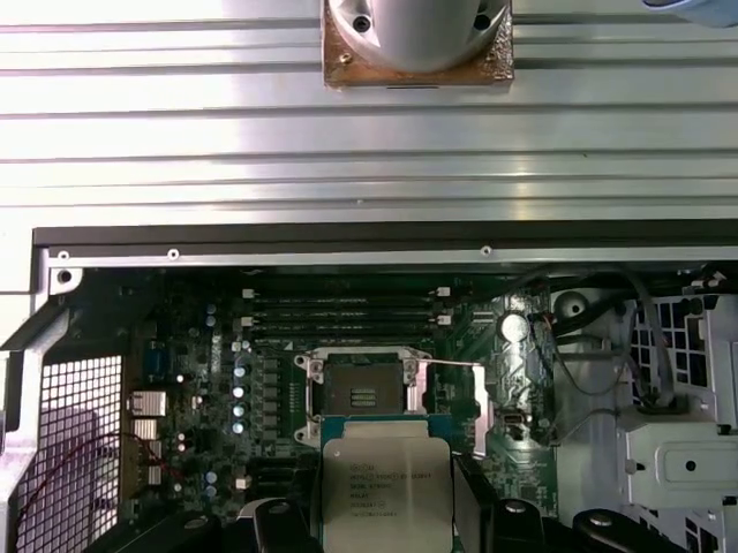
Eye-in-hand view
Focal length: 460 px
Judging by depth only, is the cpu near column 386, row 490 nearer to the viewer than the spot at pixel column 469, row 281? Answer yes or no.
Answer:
Yes.
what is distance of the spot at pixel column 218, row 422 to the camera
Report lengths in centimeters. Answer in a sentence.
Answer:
It's 34.1cm away.
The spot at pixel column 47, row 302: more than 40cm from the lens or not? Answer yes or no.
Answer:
No.
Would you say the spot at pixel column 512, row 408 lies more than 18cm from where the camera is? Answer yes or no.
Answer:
Yes.
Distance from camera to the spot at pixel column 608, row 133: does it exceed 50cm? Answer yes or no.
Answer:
No.
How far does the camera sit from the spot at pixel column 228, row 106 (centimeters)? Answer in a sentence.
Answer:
Its depth is about 38.3cm.
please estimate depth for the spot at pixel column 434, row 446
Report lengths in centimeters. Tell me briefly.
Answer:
14.5cm or so.
